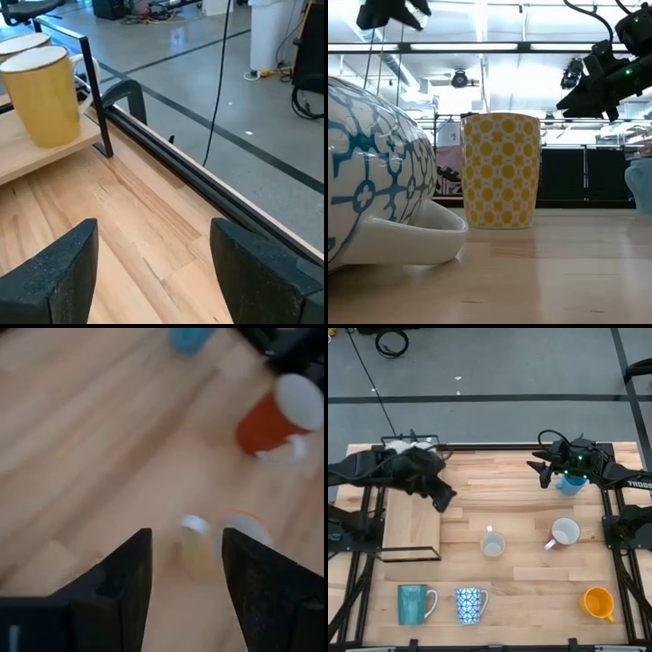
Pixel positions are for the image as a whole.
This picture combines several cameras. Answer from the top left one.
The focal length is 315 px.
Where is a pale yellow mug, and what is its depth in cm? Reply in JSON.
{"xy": [43, 98], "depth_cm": 40.3}
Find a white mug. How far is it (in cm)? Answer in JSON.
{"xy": [19, 46], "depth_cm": 45.3}
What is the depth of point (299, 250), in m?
0.297
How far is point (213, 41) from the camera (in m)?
3.284
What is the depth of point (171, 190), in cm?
41.8
